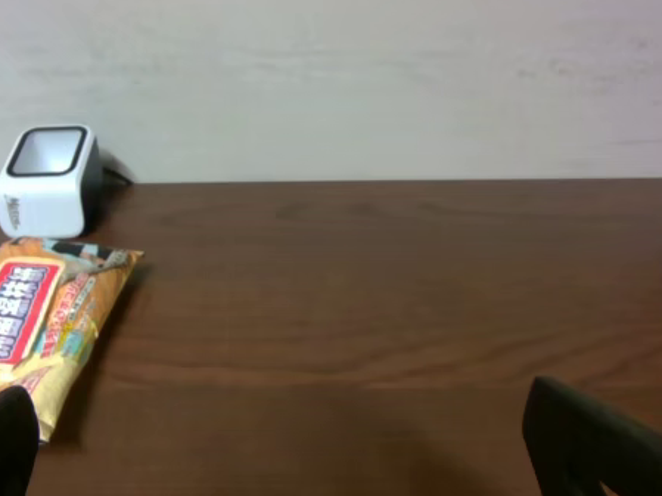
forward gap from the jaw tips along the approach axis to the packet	0.181 metres
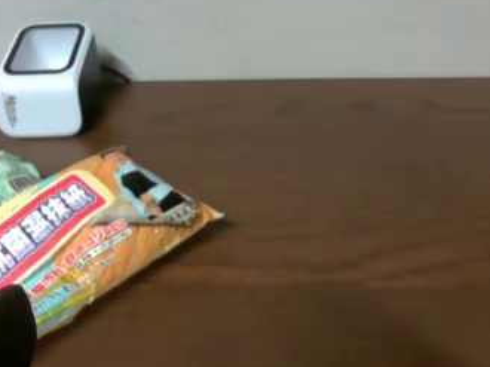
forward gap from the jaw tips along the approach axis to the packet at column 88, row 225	0.185 metres
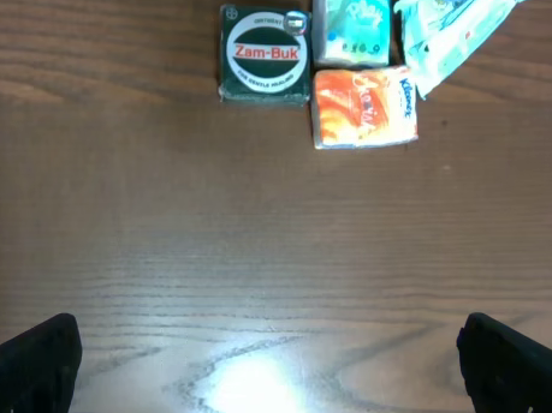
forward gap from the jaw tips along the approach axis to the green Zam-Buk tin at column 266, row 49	0.217 metres
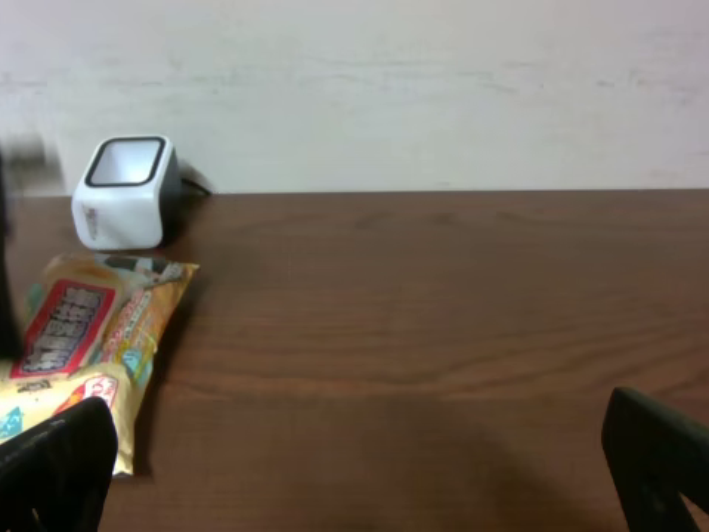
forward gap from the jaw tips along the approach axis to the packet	0.225 metres
